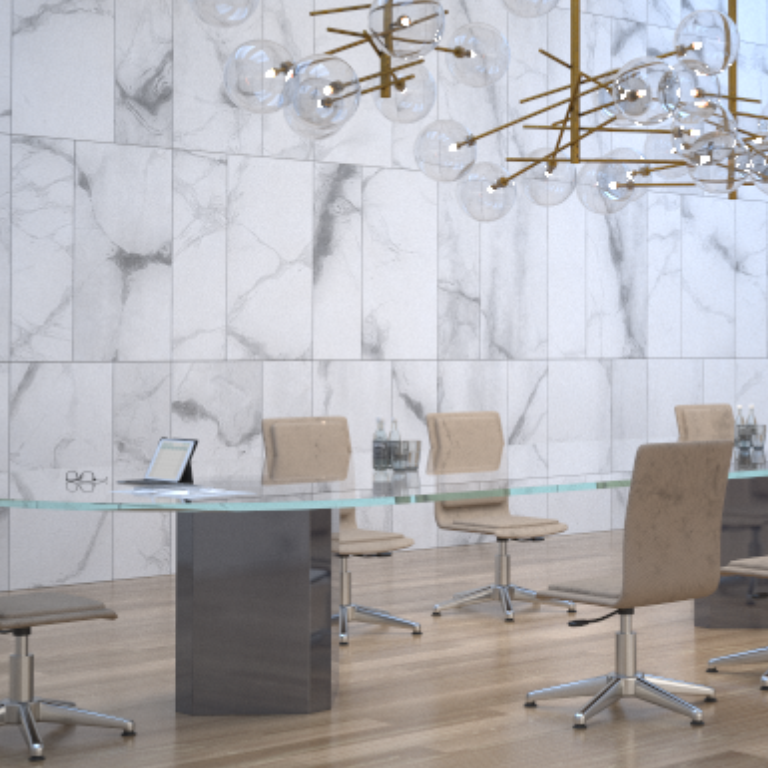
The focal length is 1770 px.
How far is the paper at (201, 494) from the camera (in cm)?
592.0
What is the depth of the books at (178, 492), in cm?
599.4
